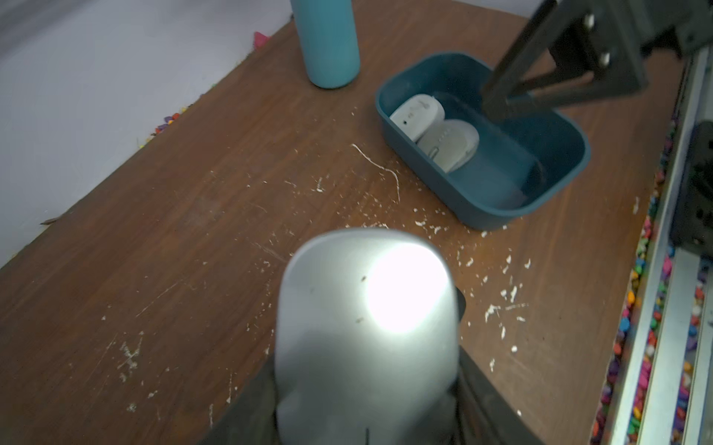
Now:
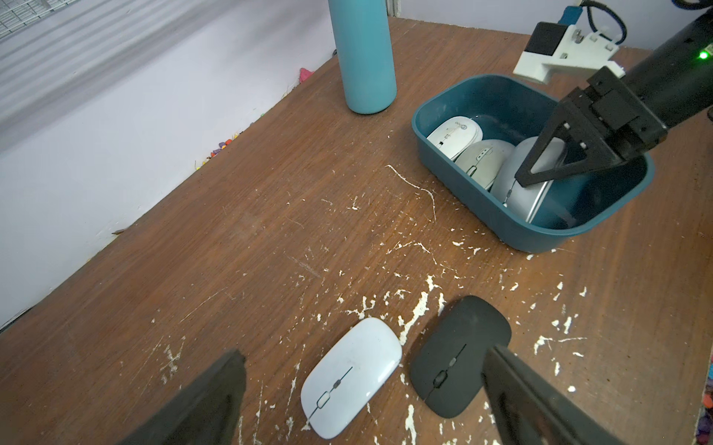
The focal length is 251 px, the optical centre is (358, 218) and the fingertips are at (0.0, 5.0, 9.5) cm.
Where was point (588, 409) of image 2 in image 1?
[526, 365]
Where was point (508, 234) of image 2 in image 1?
[465, 213]
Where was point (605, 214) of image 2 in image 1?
[549, 193]
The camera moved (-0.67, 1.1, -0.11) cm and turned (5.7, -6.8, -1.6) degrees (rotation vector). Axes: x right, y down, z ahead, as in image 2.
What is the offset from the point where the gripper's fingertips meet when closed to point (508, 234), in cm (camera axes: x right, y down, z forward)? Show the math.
In image 1: (465, 213)
Lens distortion: small
Without the rotation = (465, 213) rotated by (-5.7, 6.8, 1.6) degrees = (503, 242)
Disparity in y = 242 - 234 = 8 px, too small to triangulate
Estimated depth ~ 27.5 cm
Right of the camera ~ 16.4 cm
Down from the camera ~ 1.6 cm
From the fingertips = (right, down, depth) - fingertips = (16.4, 1.6, 27.5) - (0.0, 5.0, 9.5) = (16.4, -3.4, 18.0) cm
Would closing now pinch that exact spot? no
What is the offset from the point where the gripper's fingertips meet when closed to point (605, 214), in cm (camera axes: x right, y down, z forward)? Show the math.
In image 1: (549, 193)
Lens distortion: small, but non-square pixels can throw off triangulation
Estimated depth ~ 22.9 cm
Right of the camera = (x - centre x) * depth / focal length = (605 - 358) * 22.9 / 251 = 22.5 cm
Down from the camera = (y - centre y) * depth / focal length = (214 - 218) * 22.9 / 251 = -0.4 cm
From the fingertips = (right, down, depth) - fingertips = (22.5, -0.4, 22.9) - (0.0, 5.0, 9.5) = (22.5, -5.4, 13.4) cm
Would closing now pinch that exact spot? no
